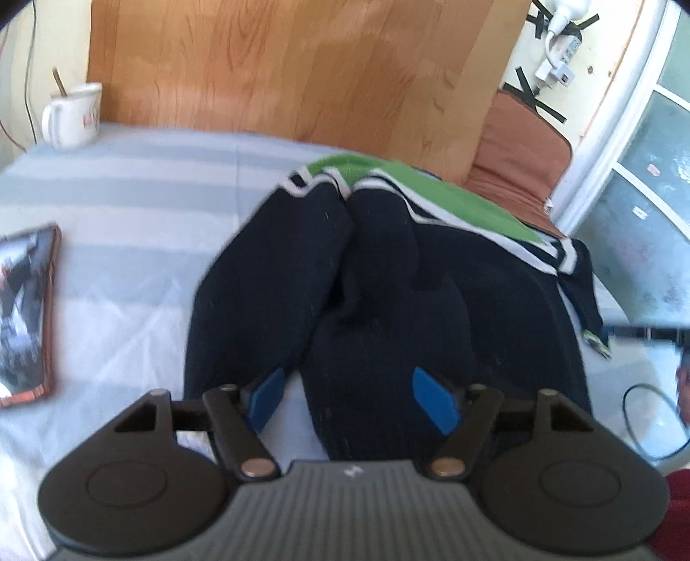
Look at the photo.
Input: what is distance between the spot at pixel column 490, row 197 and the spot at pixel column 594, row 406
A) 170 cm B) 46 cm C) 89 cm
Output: B)
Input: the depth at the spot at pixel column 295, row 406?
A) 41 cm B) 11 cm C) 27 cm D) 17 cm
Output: D)
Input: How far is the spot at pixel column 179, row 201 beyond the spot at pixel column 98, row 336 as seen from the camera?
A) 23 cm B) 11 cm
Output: B)
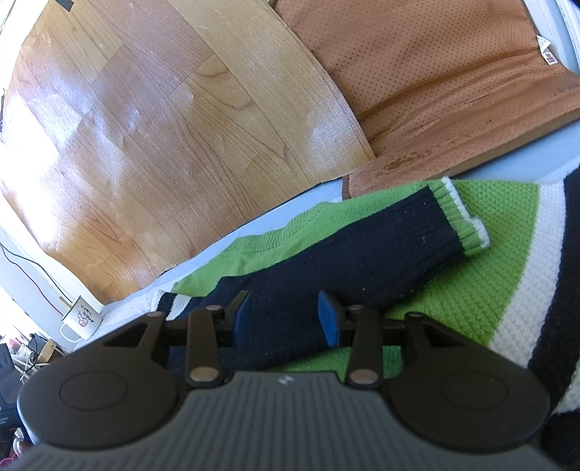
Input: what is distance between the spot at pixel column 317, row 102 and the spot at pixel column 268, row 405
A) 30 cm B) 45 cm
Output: A)
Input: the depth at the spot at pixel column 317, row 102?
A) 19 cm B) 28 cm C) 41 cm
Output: B)
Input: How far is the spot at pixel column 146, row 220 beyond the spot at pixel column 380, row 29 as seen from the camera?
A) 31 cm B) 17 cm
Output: B)
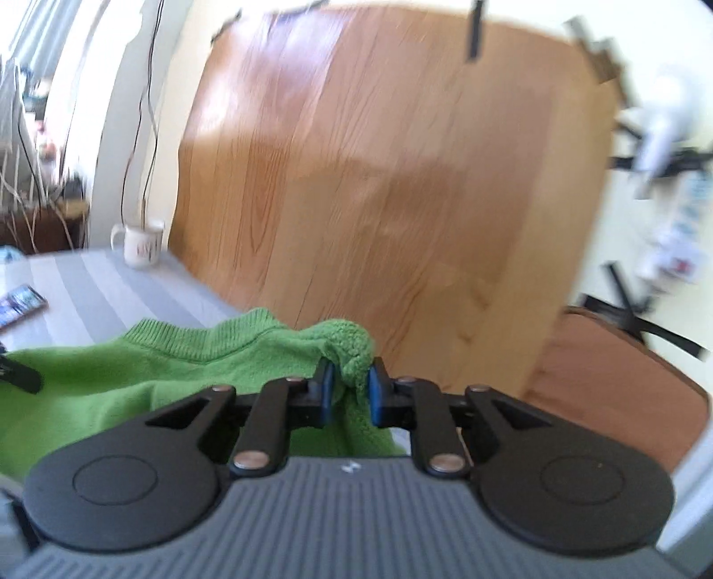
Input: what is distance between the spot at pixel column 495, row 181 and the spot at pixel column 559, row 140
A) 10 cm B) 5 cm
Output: A)
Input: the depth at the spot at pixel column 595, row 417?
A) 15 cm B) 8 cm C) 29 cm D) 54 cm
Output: C)
